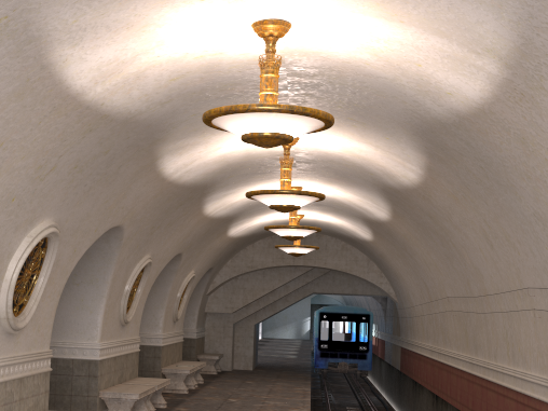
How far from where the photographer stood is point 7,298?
912cm

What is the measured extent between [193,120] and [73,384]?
17.9ft

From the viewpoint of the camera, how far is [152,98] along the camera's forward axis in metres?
8.90

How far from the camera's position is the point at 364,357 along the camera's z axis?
120ft

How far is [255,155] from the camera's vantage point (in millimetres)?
13433

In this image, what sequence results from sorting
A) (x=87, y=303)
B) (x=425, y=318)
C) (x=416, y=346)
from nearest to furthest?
(x=87, y=303) → (x=425, y=318) → (x=416, y=346)

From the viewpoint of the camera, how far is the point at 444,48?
23.3ft

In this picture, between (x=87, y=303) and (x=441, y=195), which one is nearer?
(x=441, y=195)

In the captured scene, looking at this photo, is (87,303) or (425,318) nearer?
(87,303)

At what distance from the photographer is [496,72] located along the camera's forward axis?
6985mm

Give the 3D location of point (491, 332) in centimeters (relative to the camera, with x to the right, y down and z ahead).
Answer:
(295, 175, 1338)

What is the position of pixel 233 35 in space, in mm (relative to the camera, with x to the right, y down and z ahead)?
(-327, -1352, 7695)

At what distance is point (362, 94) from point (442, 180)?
7.79 feet

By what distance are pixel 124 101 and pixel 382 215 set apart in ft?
30.7

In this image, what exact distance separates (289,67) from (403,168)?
12.4 ft

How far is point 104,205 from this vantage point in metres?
11.2

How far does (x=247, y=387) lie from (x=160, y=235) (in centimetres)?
769

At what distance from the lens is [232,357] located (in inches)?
1108

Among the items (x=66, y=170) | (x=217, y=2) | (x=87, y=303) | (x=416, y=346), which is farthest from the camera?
(x=416, y=346)

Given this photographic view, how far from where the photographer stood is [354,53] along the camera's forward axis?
26.4 feet

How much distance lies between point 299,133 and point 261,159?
647 centimetres

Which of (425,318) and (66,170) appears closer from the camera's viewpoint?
(66,170)

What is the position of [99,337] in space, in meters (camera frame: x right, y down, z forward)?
(-2.58, 1.95, 13.95)
